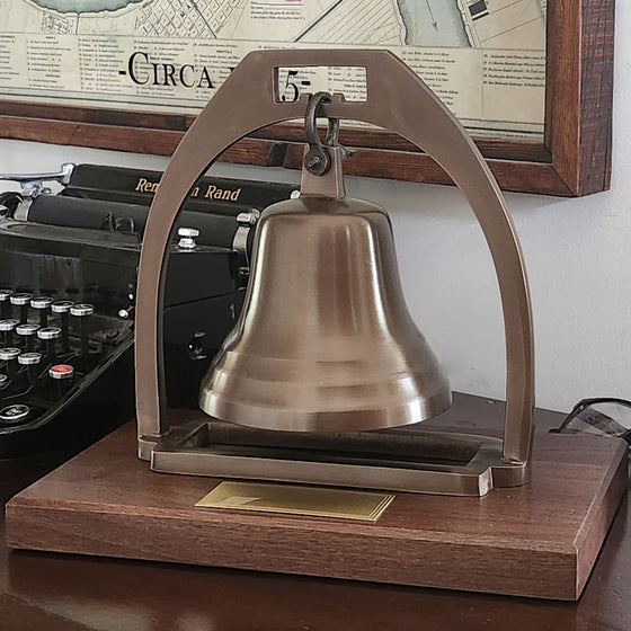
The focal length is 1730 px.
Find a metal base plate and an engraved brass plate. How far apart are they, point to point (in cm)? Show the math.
Metal base plate: at (340, 460), depth: about 94.8 cm
Engraved brass plate: at (299, 500), depth: about 91.7 cm
Offset in the image plane: about 2.9 cm
Depth offset = 94.8 - 91.7 = 3.1 cm
Straight-line distance = sqrt(offset in the image plane^2 + depth offset^2) = sqrt(2.9^2 + 3.1^2) = 4.2 cm
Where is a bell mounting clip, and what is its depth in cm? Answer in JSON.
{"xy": [313, 140], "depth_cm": 91.0}
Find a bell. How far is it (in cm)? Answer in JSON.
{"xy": [323, 325], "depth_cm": 92.2}
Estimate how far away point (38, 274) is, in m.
1.173
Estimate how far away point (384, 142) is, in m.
1.204
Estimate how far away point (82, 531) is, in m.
0.923
